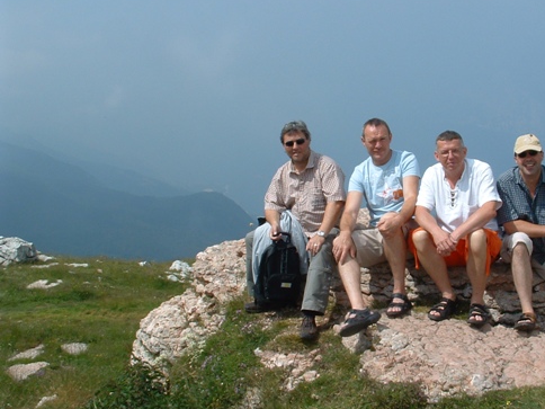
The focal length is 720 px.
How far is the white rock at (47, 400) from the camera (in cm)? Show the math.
Opposite edges: (35, 405), (57, 396)
Actual size ≈ 34.6 cm
Size in pixels = sqrt((57 - 35)^2 + (405 - 396)^2) = 24 px
Depth = focal length * actual size / size in pixels = 720 * 34.6 / 24 = 1038.0 cm
